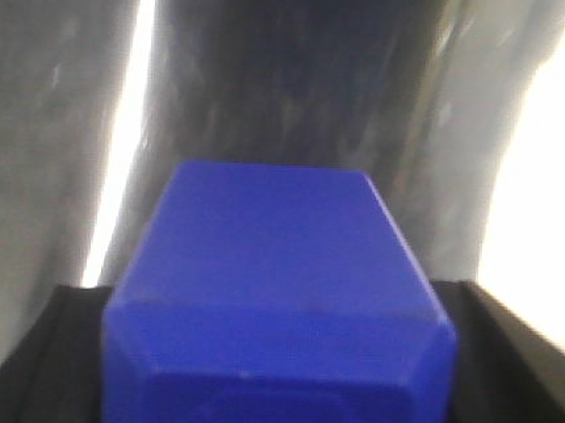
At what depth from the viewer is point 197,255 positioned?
3.54 inches

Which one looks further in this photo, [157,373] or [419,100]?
[419,100]

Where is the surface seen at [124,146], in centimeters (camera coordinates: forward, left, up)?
(24.2, 6.0, 2.5)

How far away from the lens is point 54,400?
0.082 meters

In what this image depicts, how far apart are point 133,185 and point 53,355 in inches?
6.11

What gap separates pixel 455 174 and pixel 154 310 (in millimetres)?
186

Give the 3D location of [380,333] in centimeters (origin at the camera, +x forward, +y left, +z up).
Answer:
(7.6, -1.1, -1.4)

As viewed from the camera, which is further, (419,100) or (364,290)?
(419,100)

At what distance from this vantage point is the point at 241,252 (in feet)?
0.300

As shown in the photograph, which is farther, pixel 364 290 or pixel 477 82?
pixel 477 82

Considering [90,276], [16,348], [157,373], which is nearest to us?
[157,373]

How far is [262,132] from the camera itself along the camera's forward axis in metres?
0.246

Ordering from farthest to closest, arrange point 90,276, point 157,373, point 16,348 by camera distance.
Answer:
point 90,276 > point 16,348 > point 157,373

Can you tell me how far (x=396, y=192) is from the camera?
0.243 meters

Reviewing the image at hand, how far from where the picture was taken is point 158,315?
0.077 meters

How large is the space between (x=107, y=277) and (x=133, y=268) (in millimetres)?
157

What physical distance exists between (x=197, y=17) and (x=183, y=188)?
158mm

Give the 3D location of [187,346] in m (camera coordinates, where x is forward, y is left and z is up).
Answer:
(0.073, 0.011, -0.015)

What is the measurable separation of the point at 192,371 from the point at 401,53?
0.207 metres

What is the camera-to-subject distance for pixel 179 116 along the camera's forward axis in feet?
0.807

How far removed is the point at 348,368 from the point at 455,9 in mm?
218

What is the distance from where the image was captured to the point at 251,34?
0.254 meters

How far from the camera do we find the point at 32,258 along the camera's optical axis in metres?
0.234
